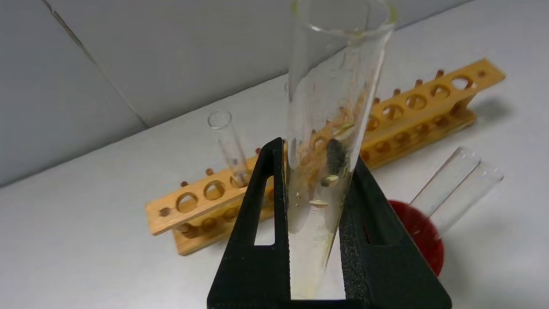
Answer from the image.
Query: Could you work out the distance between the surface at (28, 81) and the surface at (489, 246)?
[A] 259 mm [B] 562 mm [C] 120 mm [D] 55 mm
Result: [B]
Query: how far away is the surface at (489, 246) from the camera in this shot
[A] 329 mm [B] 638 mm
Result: [A]
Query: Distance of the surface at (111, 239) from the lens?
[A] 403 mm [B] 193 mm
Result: [A]
